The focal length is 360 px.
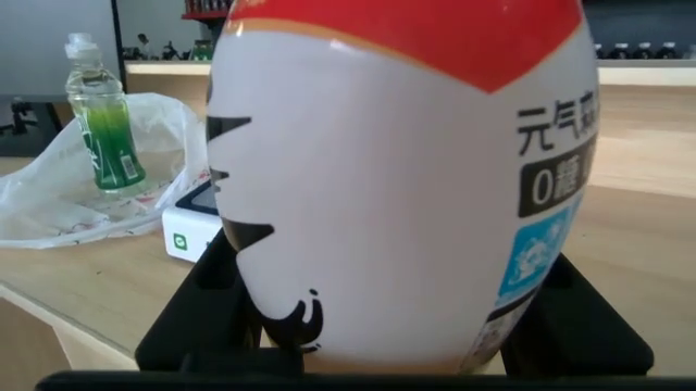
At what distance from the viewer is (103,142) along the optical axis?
50.8 centimetres

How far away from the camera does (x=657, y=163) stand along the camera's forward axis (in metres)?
0.459

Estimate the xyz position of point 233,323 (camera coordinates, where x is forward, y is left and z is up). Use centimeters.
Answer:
(7.3, 2.3, -2.5)

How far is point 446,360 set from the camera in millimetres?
71

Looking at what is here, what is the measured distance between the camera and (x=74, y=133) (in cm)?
54.3

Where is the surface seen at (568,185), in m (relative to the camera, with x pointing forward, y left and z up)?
(0.060, -0.038, 0.002)

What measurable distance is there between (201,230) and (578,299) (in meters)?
0.331

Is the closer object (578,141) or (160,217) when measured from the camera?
(578,141)

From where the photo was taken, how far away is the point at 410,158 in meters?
0.052

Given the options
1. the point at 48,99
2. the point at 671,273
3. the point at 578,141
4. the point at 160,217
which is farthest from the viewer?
the point at 48,99

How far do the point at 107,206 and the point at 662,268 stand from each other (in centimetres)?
66.6

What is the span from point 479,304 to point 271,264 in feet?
0.127

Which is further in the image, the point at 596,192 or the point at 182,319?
the point at 596,192

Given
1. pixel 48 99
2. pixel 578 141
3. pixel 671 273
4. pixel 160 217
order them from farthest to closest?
pixel 48 99, pixel 160 217, pixel 671 273, pixel 578 141

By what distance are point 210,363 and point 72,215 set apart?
53.1cm

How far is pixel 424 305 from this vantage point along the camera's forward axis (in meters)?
0.063

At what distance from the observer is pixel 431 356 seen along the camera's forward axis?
0.230 feet

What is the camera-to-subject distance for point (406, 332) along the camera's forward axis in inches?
2.61

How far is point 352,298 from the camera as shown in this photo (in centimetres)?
6.3

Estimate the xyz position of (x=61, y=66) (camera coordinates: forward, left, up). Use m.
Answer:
(0.756, 0.603, 0.282)
